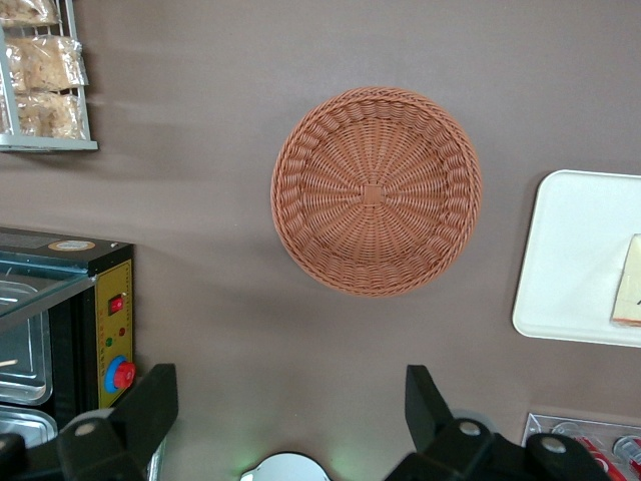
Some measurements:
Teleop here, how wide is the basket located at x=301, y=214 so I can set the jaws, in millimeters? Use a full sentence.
The width across the basket located at x=301, y=214 works out to 289 mm.

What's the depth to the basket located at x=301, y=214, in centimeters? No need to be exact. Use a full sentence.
Measured from the camera, the basket located at x=301, y=214 is 59 cm away.

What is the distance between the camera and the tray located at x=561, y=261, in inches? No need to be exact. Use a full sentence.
From where the picture was taken, the tray located at x=561, y=261 is about 24 in away.

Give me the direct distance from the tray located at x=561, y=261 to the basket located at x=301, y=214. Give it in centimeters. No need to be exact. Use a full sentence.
The actual distance between the tray located at x=561, y=261 and the basket located at x=301, y=214 is close to 41 cm.

